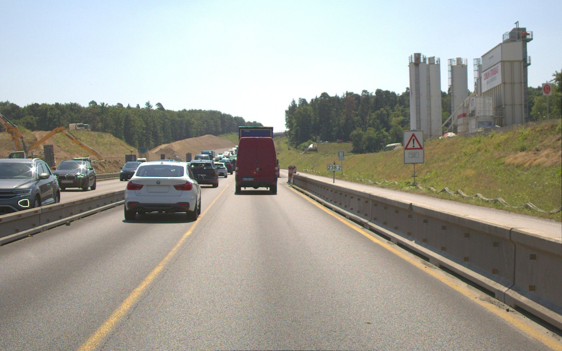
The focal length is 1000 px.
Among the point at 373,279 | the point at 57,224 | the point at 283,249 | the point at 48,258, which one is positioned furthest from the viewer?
the point at 57,224

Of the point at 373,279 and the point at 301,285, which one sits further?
the point at 373,279

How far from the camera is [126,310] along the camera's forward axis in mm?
10150

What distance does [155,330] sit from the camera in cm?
903

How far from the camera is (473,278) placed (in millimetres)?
12415

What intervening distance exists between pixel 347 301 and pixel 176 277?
2878 millimetres

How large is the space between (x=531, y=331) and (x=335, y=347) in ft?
6.81

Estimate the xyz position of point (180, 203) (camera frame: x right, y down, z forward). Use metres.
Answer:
(-2.35, 0.74, 23.91)

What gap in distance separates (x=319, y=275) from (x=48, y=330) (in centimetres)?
530

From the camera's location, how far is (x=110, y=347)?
8.16 meters

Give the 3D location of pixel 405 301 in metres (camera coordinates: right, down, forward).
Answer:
(1.38, 1.42, 11.01)

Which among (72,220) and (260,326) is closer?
(260,326)

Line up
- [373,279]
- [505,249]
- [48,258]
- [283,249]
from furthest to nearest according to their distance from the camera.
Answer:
[283,249]
[48,258]
[373,279]
[505,249]

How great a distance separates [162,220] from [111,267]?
1104 centimetres

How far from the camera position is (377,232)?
71.3ft

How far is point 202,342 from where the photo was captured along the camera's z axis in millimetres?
8497

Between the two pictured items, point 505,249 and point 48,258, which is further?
point 48,258

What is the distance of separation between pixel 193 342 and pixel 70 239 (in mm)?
11089

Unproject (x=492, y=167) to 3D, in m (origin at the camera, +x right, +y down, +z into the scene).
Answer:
(12.25, -0.26, 57.57)

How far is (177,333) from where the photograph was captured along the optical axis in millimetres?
8850

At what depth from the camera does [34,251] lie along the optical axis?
54.0 ft

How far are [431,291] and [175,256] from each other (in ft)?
17.5

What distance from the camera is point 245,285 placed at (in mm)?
12348
